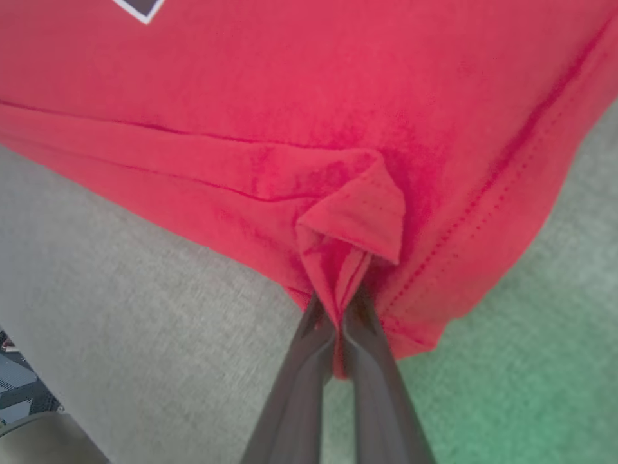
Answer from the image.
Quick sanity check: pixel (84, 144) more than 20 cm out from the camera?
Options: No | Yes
No
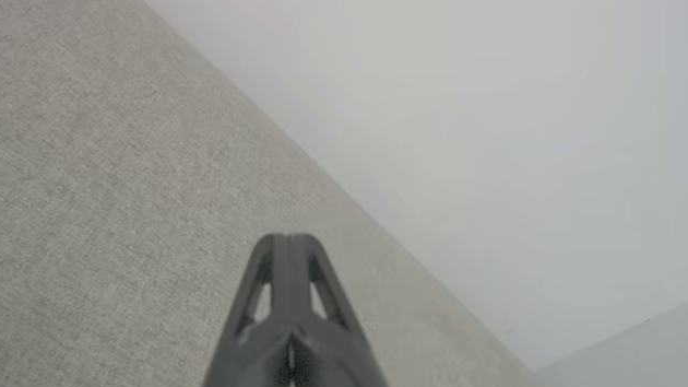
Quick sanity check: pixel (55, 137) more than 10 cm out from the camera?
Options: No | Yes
Yes
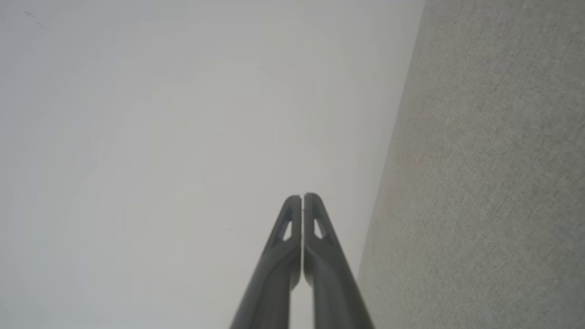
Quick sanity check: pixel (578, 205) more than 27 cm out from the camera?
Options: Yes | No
No
